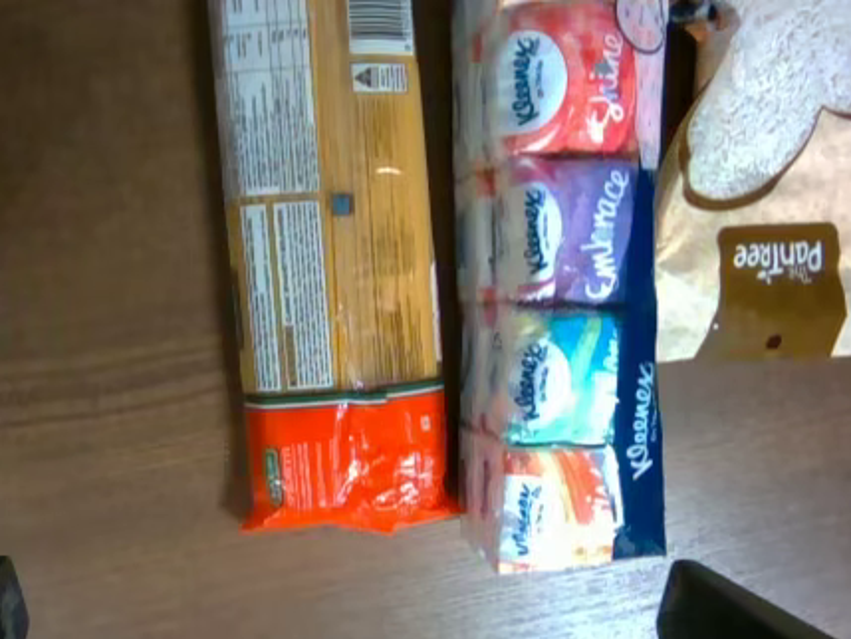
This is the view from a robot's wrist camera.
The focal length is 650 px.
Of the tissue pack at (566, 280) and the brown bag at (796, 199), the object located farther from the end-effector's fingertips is the brown bag.
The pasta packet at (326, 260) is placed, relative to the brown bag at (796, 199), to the left in this shot.
